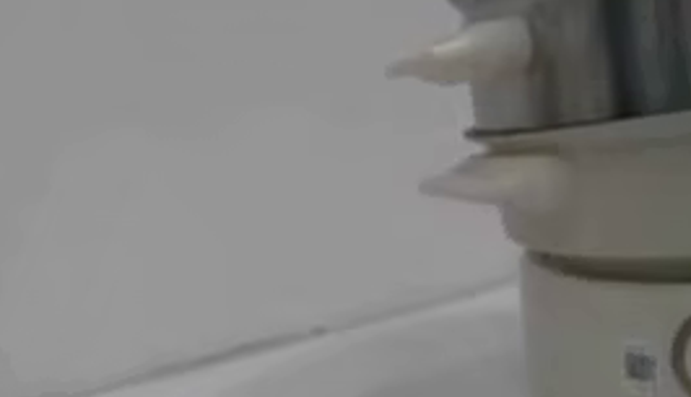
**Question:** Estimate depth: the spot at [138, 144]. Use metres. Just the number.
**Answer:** 0.719

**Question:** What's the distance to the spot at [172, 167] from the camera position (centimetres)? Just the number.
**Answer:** 72.4

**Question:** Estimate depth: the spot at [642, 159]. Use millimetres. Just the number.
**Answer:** 342

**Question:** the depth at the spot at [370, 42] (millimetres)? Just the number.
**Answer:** 729

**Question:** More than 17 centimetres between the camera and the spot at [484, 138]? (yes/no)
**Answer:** yes

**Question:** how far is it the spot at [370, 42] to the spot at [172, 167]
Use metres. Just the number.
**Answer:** 0.194

